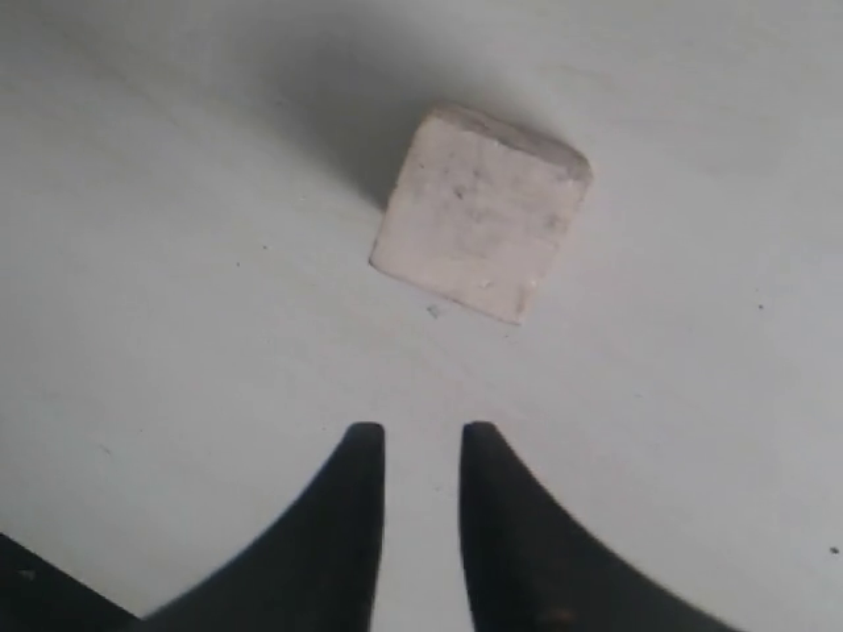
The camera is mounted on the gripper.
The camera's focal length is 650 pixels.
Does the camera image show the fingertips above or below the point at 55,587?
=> above
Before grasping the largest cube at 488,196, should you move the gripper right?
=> yep
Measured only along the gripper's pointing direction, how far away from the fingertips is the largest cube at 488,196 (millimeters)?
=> 38mm
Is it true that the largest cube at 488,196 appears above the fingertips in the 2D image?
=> yep
